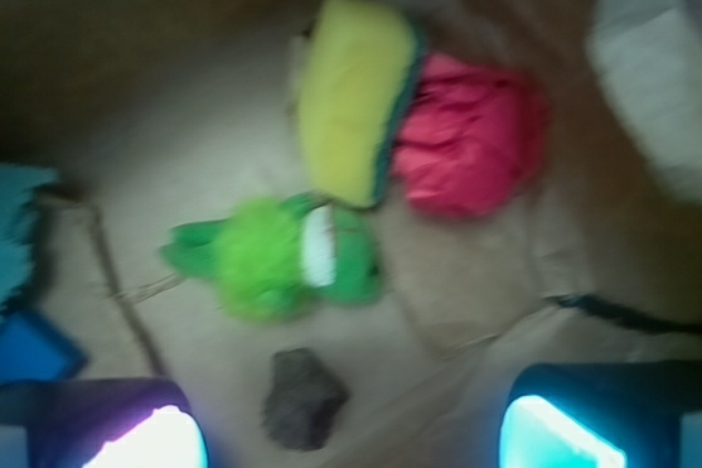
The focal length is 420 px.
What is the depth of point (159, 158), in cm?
17.3
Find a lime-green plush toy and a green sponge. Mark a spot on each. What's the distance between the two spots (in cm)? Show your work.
Lime-green plush toy: at (276, 260), depth ≈ 14.4 cm
Green sponge: at (352, 95), depth ≈ 12.7 cm
Difference across the image ≈ 5.7 cm
Depth difference = 14.4 - 12.7 = 1.7 cm
Distance = √(difference across the image² + depth difference²) = √(5.7² + 1.7²) = 5.9 cm
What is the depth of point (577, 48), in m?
0.113
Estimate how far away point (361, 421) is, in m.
0.171
